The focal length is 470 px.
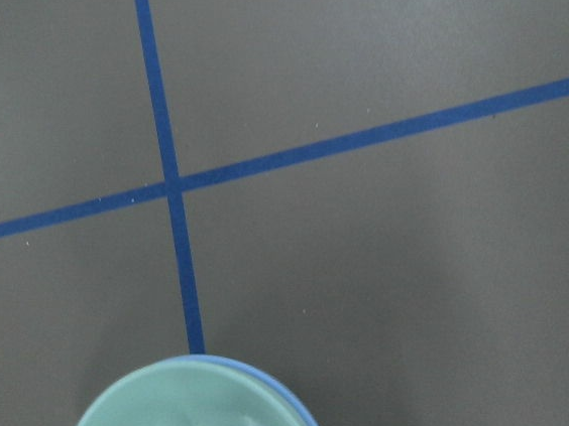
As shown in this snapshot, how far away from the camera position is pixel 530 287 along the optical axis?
0.871 ft

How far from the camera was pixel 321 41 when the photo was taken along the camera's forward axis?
1.005 feet

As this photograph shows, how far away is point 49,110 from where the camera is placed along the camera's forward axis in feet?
1.110

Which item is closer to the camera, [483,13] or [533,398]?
[533,398]

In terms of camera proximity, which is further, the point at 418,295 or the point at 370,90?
the point at 370,90

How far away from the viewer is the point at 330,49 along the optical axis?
0.999ft

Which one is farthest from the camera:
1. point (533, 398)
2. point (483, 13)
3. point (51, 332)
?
point (51, 332)

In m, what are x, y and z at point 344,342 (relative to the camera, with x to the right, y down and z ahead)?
(0.036, 0.077, 0.280)

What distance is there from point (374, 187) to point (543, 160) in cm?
9.8

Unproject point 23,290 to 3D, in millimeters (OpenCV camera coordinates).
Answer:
(-182, 54, 323)

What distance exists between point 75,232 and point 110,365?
0.093 metres

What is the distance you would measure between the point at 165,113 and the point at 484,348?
0.820ft

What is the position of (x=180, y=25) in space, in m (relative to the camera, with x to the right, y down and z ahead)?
(-0.074, -0.134, 0.327)

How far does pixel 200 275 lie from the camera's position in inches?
11.85

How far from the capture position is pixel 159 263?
0.307m

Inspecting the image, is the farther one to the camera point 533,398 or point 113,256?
point 113,256

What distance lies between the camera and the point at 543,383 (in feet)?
0.848

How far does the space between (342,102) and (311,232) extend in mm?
86

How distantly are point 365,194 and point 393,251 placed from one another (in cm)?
3.8

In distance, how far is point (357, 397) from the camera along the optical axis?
0.900 ft

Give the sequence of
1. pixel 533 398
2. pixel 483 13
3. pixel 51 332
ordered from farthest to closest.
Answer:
pixel 51 332, pixel 483 13, pixel 533 398

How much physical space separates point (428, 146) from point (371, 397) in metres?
0.153

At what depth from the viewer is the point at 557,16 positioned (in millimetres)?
281
